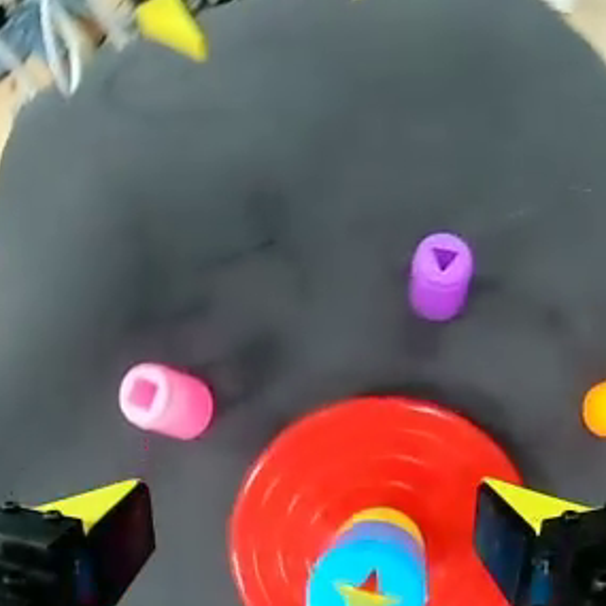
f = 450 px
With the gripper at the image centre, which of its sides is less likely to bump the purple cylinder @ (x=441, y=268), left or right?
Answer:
Left
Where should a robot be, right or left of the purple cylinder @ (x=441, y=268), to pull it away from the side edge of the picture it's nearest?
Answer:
Left
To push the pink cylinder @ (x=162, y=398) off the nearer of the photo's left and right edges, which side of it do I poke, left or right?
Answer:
Right
